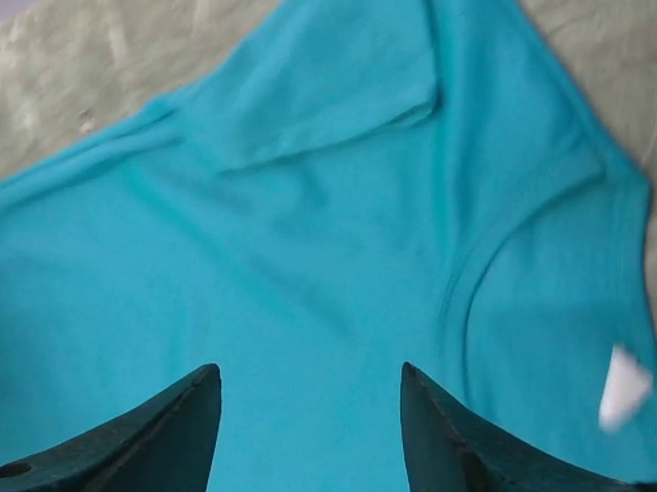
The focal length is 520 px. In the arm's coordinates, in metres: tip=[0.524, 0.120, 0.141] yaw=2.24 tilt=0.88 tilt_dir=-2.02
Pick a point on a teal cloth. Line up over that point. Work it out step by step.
Teal cloth: at (390, 187)
Spot straight below the gripper: (434, 326)
Gap right in the picture ~ -0.024 m
Gap up in the picture ~ 0.068 m
Picture right, in the arm's axes = (cos(yaw), sin(yaw)) = (cos(2.24), sin(2.24)) = (-0.620, 0.784)
Picture up, in the arm's axes = (-sin(yaw), cos(yaw)) = (-0.784, -0.620)
Move = gap right * picture right + gap up * picture up = -0.024 * (-0.620, 0.784) + 0.068 * (-0.784, -0.620) = (-0.038, -0.061) m
Goal = tip + move = (0.524, 0.120) + (-0.038, -0.061) = (0.486, 0.059) m
Distance to move = sqrt((-0.038)**2 + (-0.061)**2) = 0.072 m
Lined up before the move (within 0.02 m)? 0.072 >= 0.02, so no
